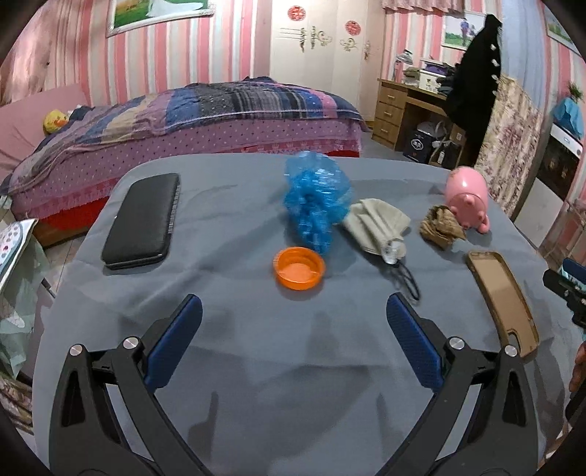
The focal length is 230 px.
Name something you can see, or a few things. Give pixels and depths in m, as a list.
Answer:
- crumpled blue plastic bag [316, 200]: 0.208 m
- crumpled brown paper wad [440, 229]: 0.218 m
- orange bottle cap [299, 268]: 0.196 m
- tipped pink pig mug [469, 198]: 0.232 m
- grey-covered bench [238, 366]: 0.128 m
- black phone [143, 220]: 0.209 m

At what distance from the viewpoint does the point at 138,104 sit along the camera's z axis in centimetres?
117.0

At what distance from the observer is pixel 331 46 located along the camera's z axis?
6.266ft

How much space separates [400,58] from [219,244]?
2.657 metres

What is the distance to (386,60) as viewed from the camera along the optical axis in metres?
2.176

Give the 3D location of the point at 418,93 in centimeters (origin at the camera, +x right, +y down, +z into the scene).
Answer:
(120.1, -133.9, 162.1)

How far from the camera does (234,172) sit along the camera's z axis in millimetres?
312

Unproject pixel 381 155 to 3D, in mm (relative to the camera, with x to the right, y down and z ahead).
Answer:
(825, -723, 1922)

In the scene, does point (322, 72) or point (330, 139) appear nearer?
point (330, 139)

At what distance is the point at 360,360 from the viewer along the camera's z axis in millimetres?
135

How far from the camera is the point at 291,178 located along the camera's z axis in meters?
0.212

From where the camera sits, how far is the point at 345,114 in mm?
1061

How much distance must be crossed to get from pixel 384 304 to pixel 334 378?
0.249 feet

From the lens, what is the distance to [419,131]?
1817 mm

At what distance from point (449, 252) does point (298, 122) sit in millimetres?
972

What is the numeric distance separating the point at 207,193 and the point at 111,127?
902mm

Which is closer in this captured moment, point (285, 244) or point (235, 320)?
point (235, 320)

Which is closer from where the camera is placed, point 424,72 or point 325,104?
point 325,104
